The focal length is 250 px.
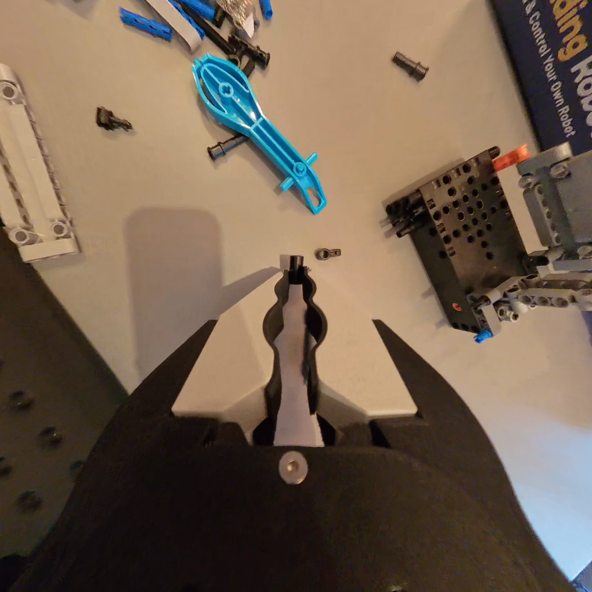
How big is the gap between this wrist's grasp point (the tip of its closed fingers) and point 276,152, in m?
0.068

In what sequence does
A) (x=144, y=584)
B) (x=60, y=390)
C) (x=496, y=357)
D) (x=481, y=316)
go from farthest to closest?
(x=496, y=357) > (x=481, y=316) > (x=60, y=390) > (x=144, y=584)

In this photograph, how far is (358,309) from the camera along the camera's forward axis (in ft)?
0.330

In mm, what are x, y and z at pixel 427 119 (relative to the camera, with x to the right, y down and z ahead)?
(91, -122, 172)

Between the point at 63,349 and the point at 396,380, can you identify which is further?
the point at 63,349

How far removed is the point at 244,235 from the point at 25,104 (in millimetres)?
118

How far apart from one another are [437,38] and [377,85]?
0.058 metres

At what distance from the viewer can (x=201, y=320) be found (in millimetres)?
148

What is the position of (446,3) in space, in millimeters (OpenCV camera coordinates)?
(102, -198, 168)

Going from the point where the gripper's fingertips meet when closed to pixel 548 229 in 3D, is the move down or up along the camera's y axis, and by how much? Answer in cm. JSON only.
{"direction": "up", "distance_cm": 2.5}

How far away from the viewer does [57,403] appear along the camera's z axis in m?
0.118

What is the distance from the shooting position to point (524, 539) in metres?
0.044

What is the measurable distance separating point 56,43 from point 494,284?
0.279 meters

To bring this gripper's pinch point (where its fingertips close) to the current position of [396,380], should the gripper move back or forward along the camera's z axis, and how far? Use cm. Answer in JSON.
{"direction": "back", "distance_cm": 8.1}

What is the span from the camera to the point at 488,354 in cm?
19.7

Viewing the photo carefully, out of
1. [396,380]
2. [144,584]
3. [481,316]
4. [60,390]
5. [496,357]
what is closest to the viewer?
[144,584]

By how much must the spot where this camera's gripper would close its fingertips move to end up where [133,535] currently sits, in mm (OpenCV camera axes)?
(-27, 54, -112)

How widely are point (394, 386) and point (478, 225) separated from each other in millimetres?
143

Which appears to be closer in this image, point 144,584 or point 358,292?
point 144,584

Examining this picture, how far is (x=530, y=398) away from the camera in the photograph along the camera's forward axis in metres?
0.209

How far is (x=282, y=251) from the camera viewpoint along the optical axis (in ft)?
0.513

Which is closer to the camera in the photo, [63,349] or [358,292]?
[63,349]

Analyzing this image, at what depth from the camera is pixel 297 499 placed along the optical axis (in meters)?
0.045

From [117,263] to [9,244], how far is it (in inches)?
1.81

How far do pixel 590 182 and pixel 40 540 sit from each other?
322 millimetres

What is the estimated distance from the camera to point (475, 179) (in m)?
0.155

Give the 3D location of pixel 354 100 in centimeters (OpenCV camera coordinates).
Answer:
(3.8, -12.6, 16.0)
